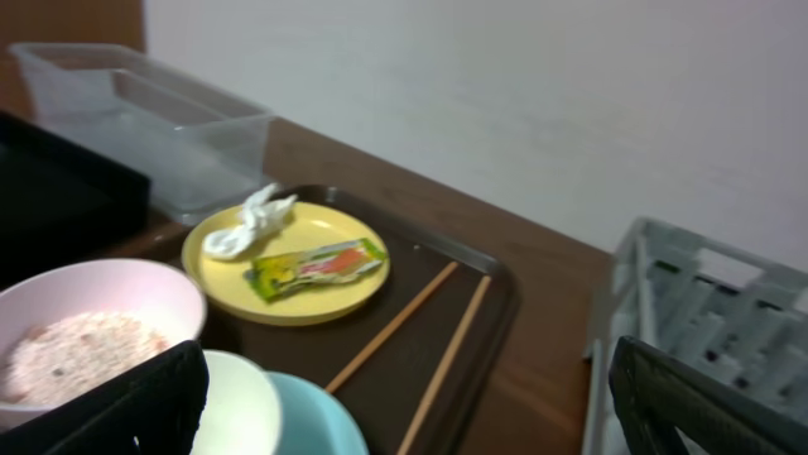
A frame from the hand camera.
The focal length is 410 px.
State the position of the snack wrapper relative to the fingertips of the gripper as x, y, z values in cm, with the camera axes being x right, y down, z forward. (-6.3, 0.3, 30.2)
